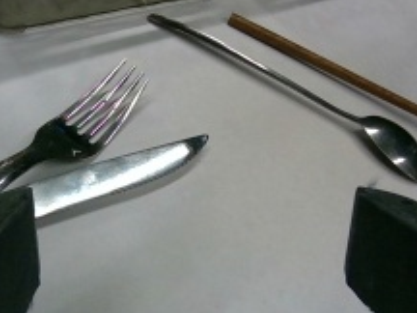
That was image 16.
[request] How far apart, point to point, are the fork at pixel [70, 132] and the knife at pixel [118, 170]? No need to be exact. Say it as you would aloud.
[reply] One inch
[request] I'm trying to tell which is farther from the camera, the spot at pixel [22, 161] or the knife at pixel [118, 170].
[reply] The knife at pixel [118, 170]
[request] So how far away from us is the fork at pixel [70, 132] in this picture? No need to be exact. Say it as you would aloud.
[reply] Seven inches
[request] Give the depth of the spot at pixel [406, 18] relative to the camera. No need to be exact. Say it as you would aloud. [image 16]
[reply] Fifteen inches
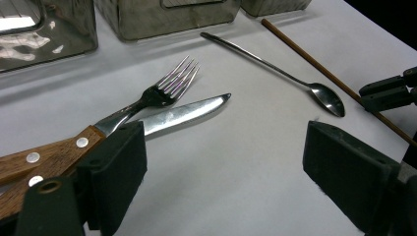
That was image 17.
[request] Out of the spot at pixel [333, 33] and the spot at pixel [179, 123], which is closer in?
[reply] The spot at pixel [179, 123]
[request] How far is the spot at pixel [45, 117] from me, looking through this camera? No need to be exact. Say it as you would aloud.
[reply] Five inches
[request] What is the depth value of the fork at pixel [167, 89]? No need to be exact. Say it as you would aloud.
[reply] Seven inches
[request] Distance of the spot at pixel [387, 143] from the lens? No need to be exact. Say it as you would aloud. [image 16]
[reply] Ten inches
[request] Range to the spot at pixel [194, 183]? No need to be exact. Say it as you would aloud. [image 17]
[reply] Six inches
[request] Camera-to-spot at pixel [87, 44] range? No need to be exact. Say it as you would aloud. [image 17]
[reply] Seven inches
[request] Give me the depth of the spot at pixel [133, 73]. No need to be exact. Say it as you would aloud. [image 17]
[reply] Seven inches
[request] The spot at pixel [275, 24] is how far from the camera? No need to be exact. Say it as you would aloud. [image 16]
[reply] Twelve inches
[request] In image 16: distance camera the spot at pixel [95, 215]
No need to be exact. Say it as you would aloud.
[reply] Six inches
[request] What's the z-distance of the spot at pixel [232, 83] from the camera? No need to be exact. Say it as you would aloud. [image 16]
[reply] Nine inches
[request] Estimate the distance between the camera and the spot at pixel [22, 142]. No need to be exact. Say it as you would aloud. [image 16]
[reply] Six inches
